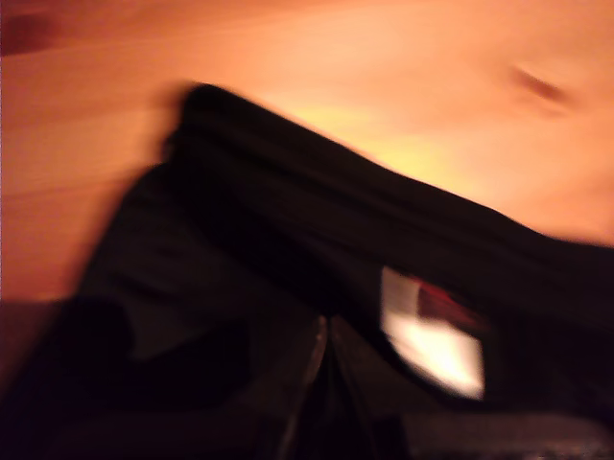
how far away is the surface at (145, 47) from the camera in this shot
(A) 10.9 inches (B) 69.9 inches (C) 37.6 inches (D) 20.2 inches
A
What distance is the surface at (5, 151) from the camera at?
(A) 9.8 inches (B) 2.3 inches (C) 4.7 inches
A
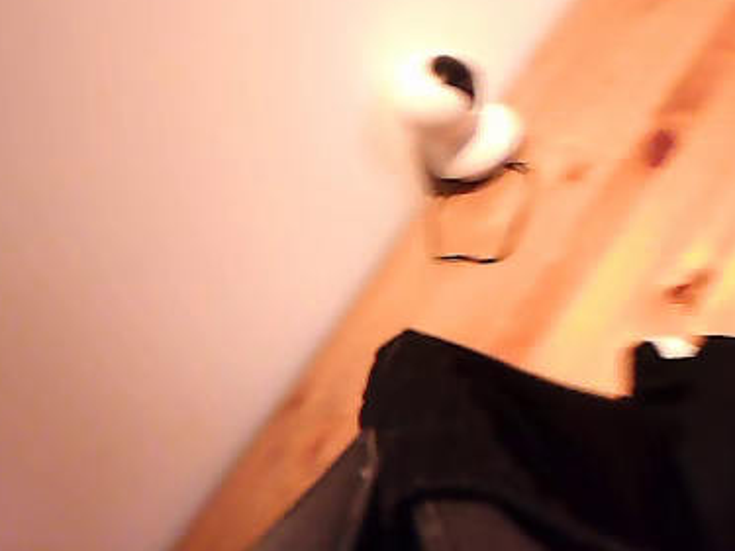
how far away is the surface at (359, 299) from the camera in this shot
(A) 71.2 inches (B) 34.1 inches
B
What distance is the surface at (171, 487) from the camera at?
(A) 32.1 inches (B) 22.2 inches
A
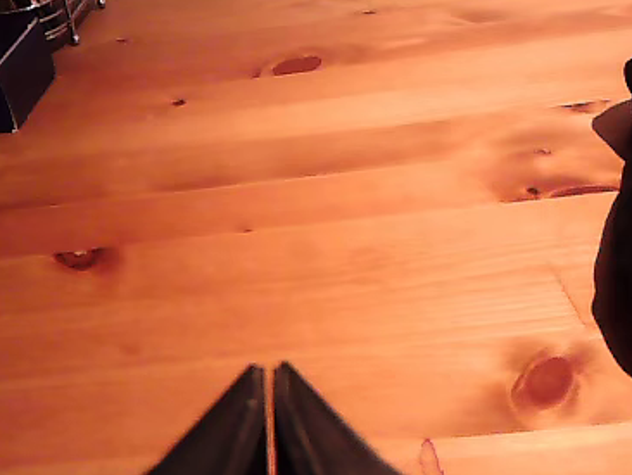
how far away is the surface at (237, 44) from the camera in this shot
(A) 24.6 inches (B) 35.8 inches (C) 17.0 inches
A
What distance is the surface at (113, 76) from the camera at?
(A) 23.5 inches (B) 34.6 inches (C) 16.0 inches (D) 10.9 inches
A
